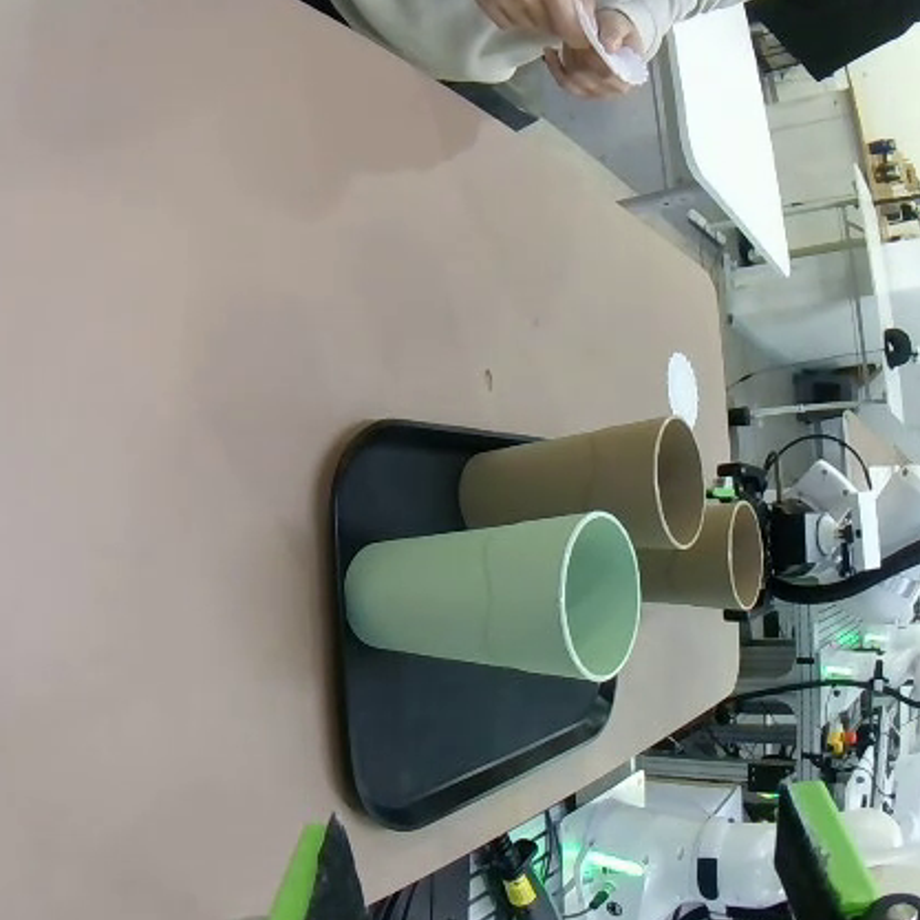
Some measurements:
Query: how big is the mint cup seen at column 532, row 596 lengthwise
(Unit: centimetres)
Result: 16.9 cm
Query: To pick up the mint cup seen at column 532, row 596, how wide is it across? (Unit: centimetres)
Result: 7.2 cm
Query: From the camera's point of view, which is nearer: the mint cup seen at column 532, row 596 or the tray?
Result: the mint cup
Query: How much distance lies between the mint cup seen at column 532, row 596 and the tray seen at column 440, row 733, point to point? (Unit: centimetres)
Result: 20.1 cm
